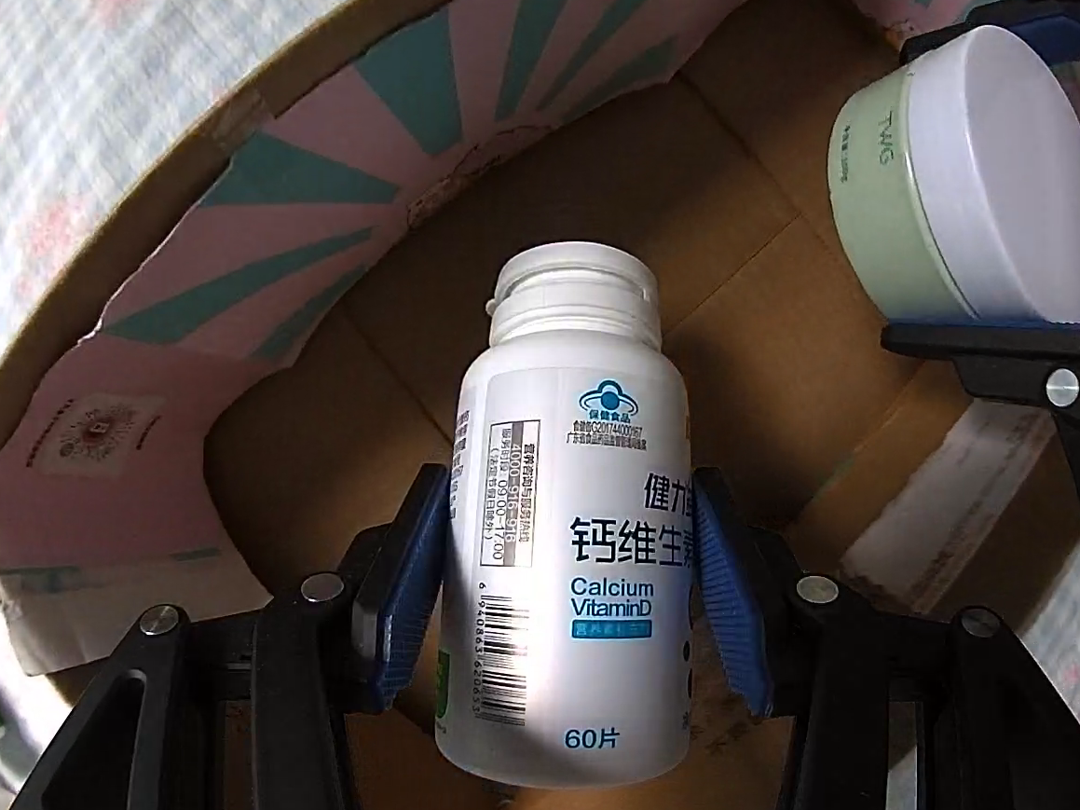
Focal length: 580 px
direction to move the open cardboard box located at <386, 73> to reach the white calcium vitamin bottle located at <572, 557>, left or right: right
The white calcium vitamin bottle located at <572, 557> is the target; the vertical direction the open cardboard box located at <386, 73> needs to travel in the image is down.
